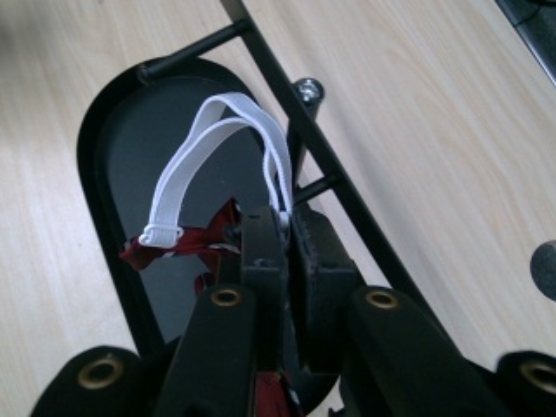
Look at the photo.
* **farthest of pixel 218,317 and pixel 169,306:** pixel 169,306
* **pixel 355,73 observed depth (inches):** 14
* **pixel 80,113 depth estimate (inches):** 13
